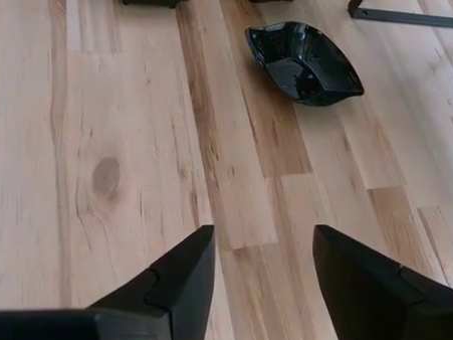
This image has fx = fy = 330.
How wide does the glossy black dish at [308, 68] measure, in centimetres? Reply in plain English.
8.7 cm or so.
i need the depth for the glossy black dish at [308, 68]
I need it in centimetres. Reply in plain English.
28.0 cm or so.
